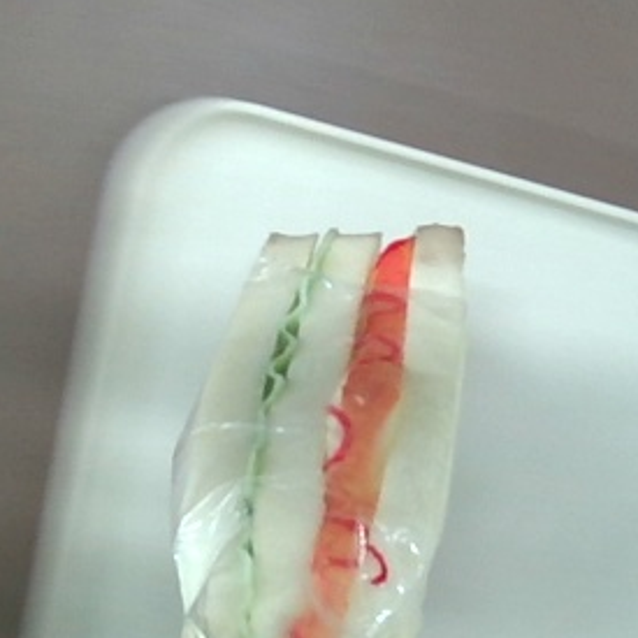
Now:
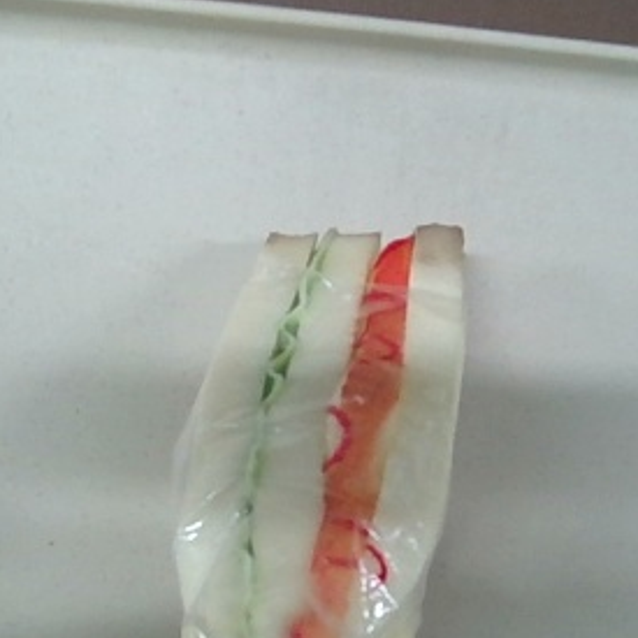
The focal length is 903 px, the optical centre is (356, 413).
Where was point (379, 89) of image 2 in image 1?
out of view
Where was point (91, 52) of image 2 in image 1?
[528, 220]
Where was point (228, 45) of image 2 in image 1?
[625, 232]
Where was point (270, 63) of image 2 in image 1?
out of view
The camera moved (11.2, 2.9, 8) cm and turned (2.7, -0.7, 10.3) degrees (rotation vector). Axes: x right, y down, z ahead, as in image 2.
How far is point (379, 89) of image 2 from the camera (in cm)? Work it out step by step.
Same point in image 1: out of view, so can't triangulate
Depth by eye ~ 22.2 cm
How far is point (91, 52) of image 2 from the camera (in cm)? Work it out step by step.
Same point in image 1: (528, 220)
Lens distortion: small
With the camera's turn undone = (528, 220) rotated by (-2.7, 0.7, -10.3) degrees = (504, 235)
Parallax in x = 504 - 91 = 413 px
Pixels from centre = 504 - 356 = 148 px
Depth = (focal length * move right - pixels from centre * move ahead) / parallax = (903 * 11.2 - 148 * 8) / 413 = (10113.6 - 1184) / 413 = 8929.6 / 413 = 21.6 cm
